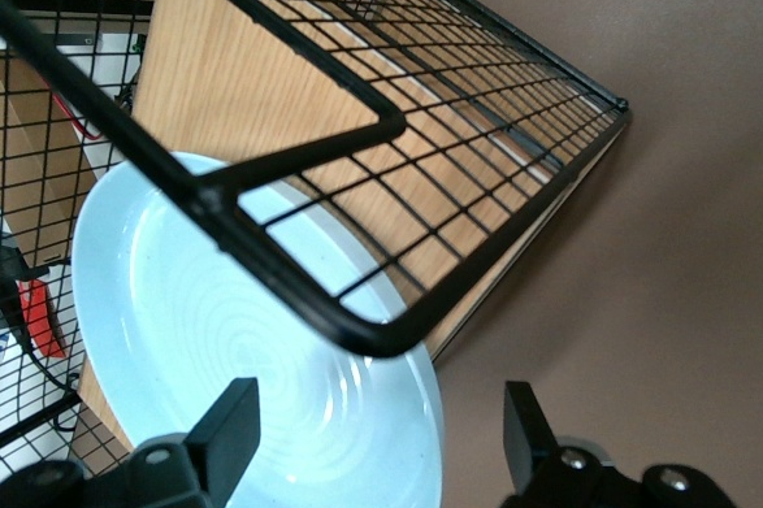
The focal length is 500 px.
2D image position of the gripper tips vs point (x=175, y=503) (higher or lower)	higher
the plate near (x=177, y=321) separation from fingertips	115 mm
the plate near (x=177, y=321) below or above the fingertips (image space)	above
